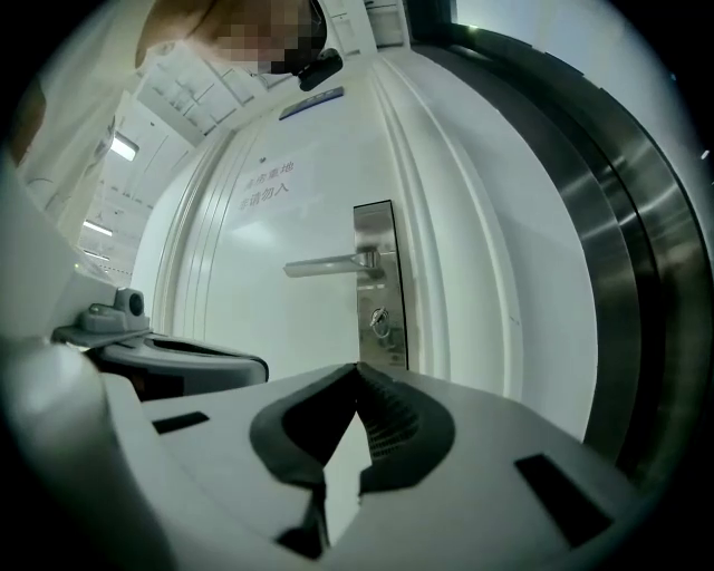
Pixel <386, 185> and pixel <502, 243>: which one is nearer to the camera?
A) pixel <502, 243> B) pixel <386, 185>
A
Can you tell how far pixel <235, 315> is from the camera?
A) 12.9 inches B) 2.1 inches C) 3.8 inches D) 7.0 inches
A
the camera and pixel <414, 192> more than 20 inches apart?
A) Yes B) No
B
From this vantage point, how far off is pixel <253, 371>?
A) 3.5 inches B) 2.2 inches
A
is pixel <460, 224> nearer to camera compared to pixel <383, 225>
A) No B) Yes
B
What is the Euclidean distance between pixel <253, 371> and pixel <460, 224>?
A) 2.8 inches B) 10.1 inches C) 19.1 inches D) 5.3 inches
B
